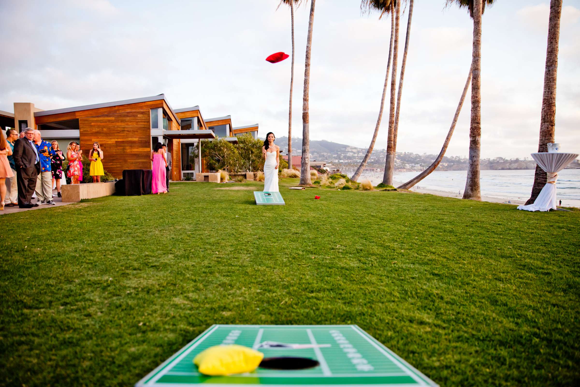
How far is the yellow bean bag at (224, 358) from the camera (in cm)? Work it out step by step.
Opposite edges: (193, 360), (262, 360)
Real size ≈ 34.4 cm
Size in pixels = 262 - 193 = 69 px
Focal length ≈ 280 px
Depth = focal length · real size / size in pixels = 280 · 34.4 / 69 = 139.6 cm
